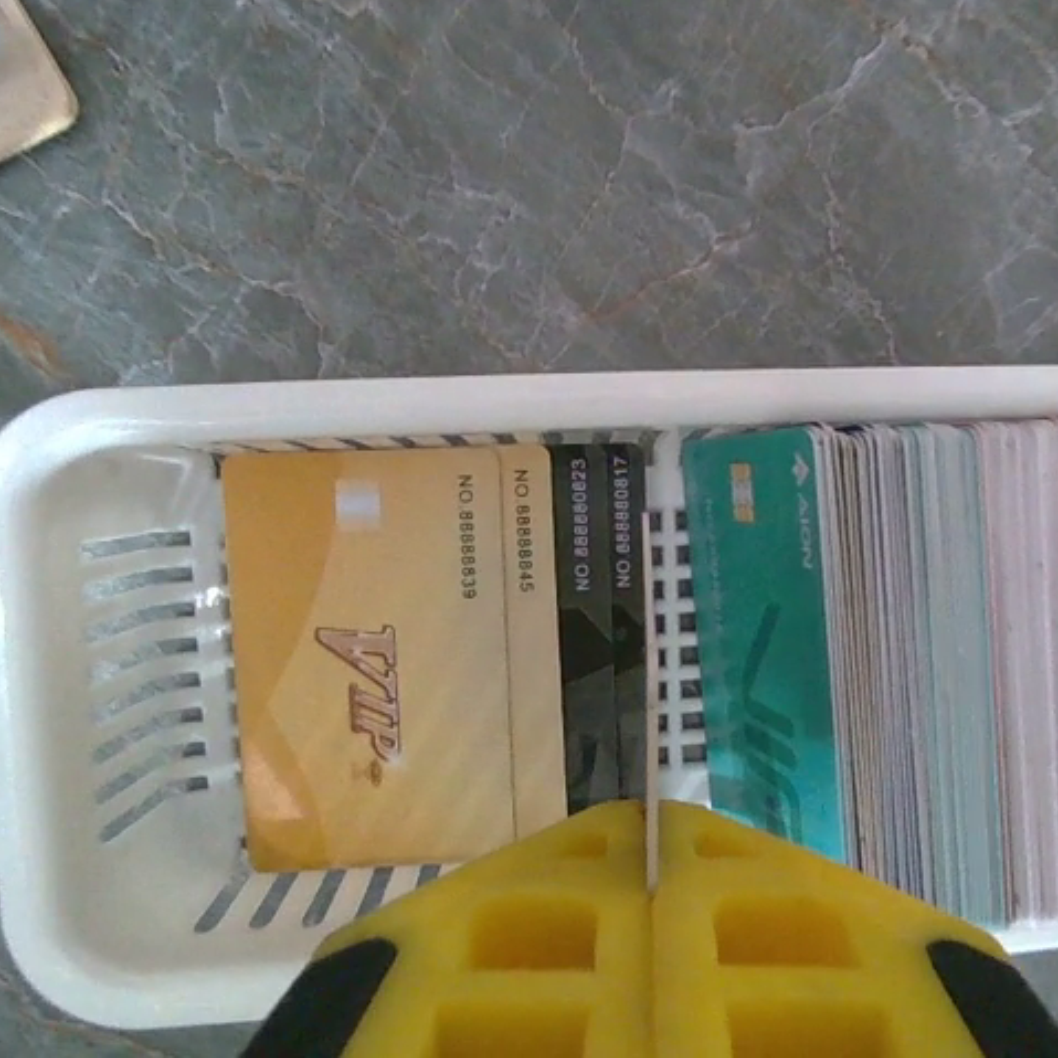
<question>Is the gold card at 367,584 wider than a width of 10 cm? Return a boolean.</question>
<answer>false</answer>
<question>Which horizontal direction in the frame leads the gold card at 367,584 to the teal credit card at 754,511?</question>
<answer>right</answer>
